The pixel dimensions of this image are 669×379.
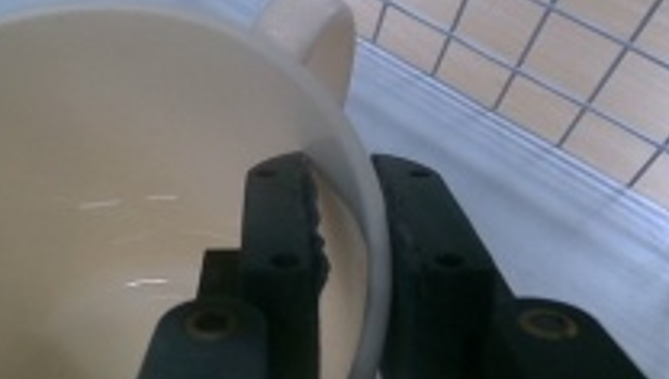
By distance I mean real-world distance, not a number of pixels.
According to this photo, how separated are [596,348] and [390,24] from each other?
0.226 metres

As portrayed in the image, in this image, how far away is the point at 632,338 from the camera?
7.95 inches

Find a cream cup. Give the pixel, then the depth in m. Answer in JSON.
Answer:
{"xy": [30, 268], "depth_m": 0.168}

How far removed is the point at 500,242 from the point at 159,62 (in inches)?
4.73

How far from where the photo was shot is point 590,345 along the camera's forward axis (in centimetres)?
6.8

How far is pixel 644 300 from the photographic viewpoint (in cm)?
21.1

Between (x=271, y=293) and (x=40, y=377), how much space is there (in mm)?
112

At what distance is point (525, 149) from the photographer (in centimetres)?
24.1

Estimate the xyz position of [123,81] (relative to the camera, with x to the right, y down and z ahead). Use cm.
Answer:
(-4.6, -2.3, 14.8)

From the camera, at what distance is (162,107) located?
6.08 inches

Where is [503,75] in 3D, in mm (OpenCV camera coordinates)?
(64, -44, 273)

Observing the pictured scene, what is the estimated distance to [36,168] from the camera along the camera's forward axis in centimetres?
15.8

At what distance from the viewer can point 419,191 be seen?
0.315 feet

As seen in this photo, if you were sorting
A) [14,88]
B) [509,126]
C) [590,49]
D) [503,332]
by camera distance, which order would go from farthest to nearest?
[590,49]
[509,126]
[14,88]
[503,332]

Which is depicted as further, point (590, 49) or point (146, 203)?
point (590, 49)

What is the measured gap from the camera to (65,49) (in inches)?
5.36

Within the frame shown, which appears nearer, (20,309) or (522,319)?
(522,319)
